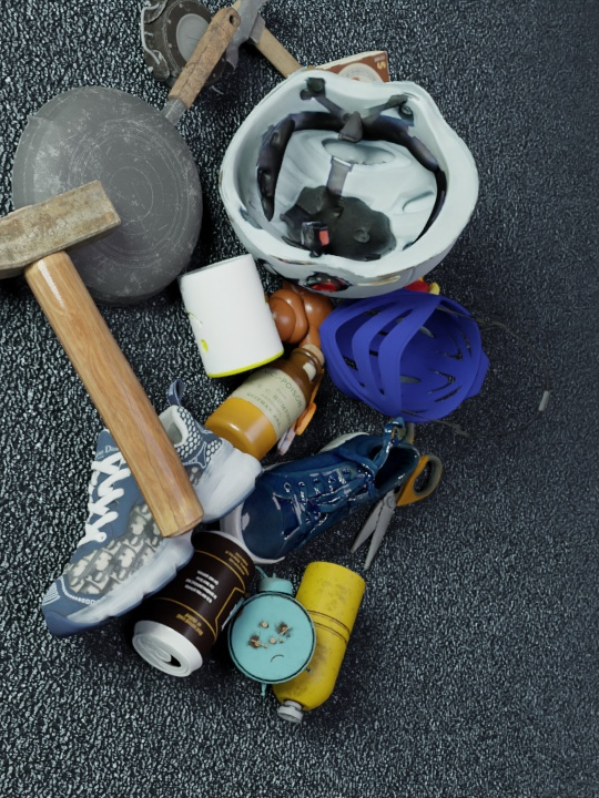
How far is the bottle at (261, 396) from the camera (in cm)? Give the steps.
Edge pixels: (319, 348), (228, 442)
Physical size across the line of sight ≈ 13.6 cm
Apparent size = √((319 − 228)² + (442 − 348)²) = 131 px
Focal length ≈ 1020 px
Depth = focal length × physical size ÷ apparent size = 1020 × 13.6 ÷ 131 = 105.9 cm
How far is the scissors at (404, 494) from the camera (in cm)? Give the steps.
Edge pixels: (411, 424), (353, 553)
Physical size across the line of sight ≈ 17.8 cm
Apparent size = √((411 − 353)² + (553 − 424)²) = 141 px
Depth = focal length × physical size ÷ apparent size = 1020 × 17.8 ÷ 141 = 128.8 cm
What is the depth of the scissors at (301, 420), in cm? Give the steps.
Edge pixels: (321, 378), (278, 452)
Physical size across the line of sight ≈ 9.6 cm
Apparent size = √((321 − 278)² + (452 − 378)²) = 86 px
Depth = focal length × physical size ÷ apparent size = 1020 × 9.6 ÷ 86 = 113.9 cm
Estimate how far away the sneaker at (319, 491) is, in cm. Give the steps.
Edge pixels: (224, 531), (402, 421)
Physical size across the line of sight ≈ 22.8 cm
Apparent size = √((402 − 224)² + (531 − 421)²) = 209 px
Depth = focal length × physical size ÷ apparent size = 1020 × 22.8 ÷ 209 = 111.3 cm
